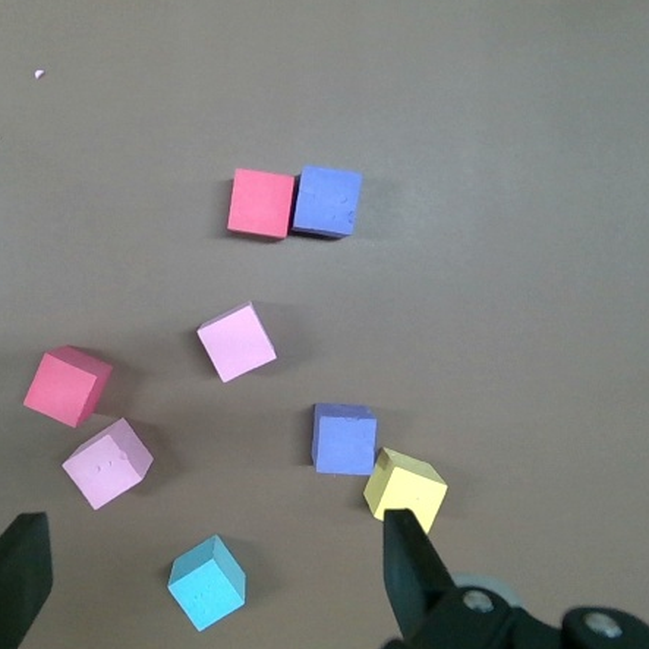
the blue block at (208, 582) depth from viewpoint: 59 centimetres.
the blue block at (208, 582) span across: 8 centimetres.
